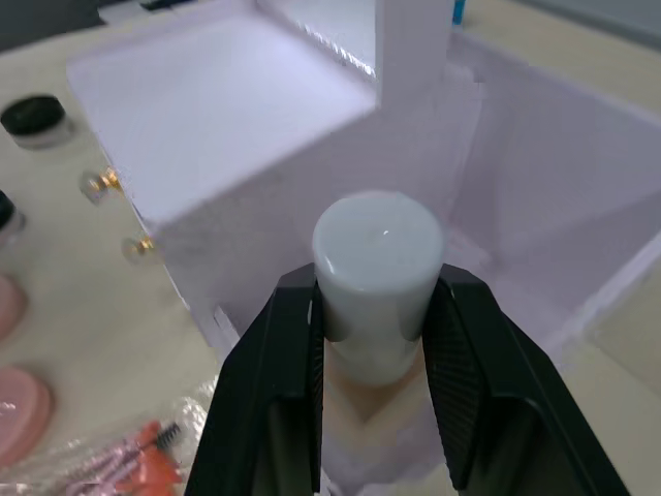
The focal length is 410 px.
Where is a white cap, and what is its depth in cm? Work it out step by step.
Location: (377, 268)
Edge pixels: (320, 289), (433, 289)
Size in the image = 433 - 320 = 113 px
Real size ≈ 2.1 cm
Depth = focal length * real size / size in the image = 410 * 2.1 / 113 = 7.6 cm
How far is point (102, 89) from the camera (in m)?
0.210
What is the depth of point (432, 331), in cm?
8.5
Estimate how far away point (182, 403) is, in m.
0.223
